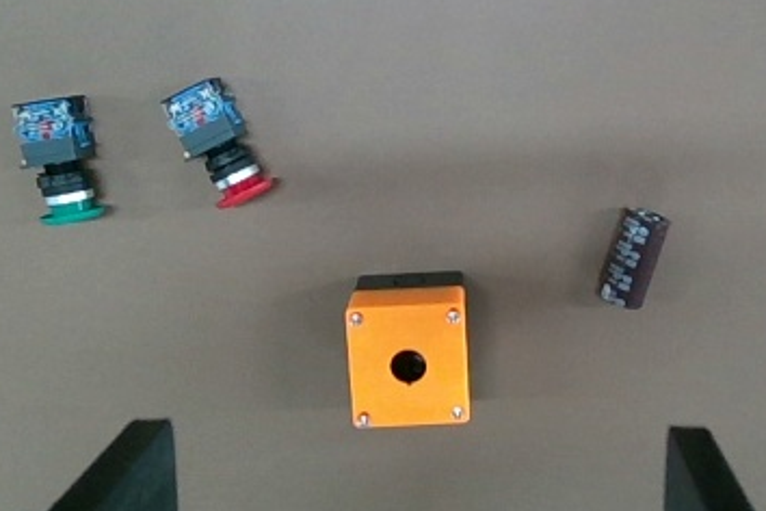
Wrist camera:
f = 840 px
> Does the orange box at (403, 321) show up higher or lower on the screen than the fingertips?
The orange box at (403, 321) is higher in the 2D image.
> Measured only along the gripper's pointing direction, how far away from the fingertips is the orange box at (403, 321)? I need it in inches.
That'd be 13.2 inches.
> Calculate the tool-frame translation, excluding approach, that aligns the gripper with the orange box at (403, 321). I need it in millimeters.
Move 34 millimeters left and 88 millimeters down.
